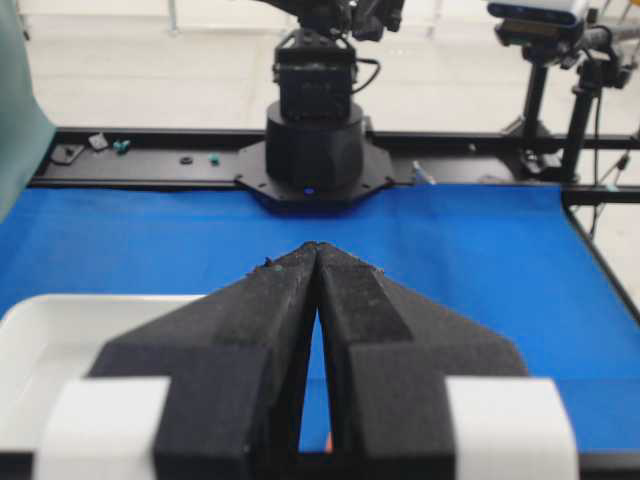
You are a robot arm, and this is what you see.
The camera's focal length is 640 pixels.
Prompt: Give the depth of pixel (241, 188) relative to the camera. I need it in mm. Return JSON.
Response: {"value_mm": 787}

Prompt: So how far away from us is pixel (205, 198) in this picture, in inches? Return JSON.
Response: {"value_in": 30.4}

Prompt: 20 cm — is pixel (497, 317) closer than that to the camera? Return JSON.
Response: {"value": true}

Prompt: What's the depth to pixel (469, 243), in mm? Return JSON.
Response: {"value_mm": 702}

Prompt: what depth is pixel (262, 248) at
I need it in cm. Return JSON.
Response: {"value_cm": 68.7}

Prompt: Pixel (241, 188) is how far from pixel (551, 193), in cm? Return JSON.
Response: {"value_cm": 38.3}

